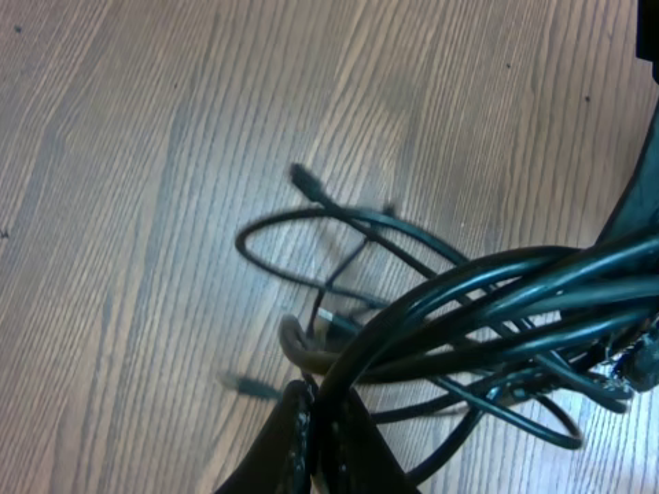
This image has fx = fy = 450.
(1) distance from point (575,30) to point (655,364)?
(A) 416 mm (B) 264 mm (C) 106 mm (D) 167 mm
Solution: A
(2) distance from point (107,441) to point (431,290)?
(A) 51 mm (B) 98 mm (C) 187 mm (D) 356 mm
Solution: D
(3) distance from point (389,59) to point (288,369)?
(A) 191 mm (B) 280 mm
Solution: B
(4) Report the depth value at point (389,59).
(A) 205 mm (B) 394 mm (C) 107 mm
Solution: B
(5) Has point (655,364) got more than 65 mm of space between it and the camera?
(A) Yes (B) No
Solution: A
(6) I'd like the distance from the camera to point (148,194).
(A) 1378 mm (B) 719 mm (C) 375 mm
Solution: C
(7) How far away does point (431,290) sit from the point where this was shot?
(A) 21 mm (B) 44 mm (C) 191 mm (D) 91 mm
Solution: D
